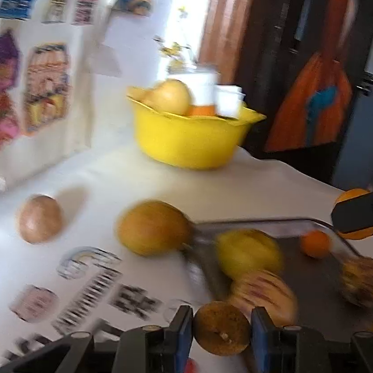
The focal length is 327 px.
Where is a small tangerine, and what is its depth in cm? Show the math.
Pixel: (314, 244)
Opposite edges: (314, 258), (316, 230)
Apparent size = √((316 − 314)² + (258 − 230)²) = 28 px
Real size ≈ 3.2 cm
Depth = focal length × real size / apparent size = 327 × 3.2 / 28 = 37.4 cm
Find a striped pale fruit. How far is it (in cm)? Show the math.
Pixel: (265, 291)
Opposite edges: (231, 288), (297, 305)
Apparent size = √((297 − 231)² + (305 − 288)²) = 68 px
Real size ≈ 5.3 cm
Depth = focal length × real size / apparent size = 327 × 5.3 / 68 = 25.5 cm
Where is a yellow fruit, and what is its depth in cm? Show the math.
Pixel: (248, 252)
Opposite edges: (217, 258), (278, 247)
Apparent size = √((278 − 217)² + (258 − 247)²) = 62 px
Real size ≈ 5.8 cm
Depth = focal length × real size / apparent size = 327 × 5.8 / 62 = 30.6 cm
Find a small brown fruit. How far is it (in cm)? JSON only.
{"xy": [221, 328], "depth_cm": 12.4}
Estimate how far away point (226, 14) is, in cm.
48.7
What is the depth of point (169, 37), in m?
0.481
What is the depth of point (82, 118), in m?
0.400
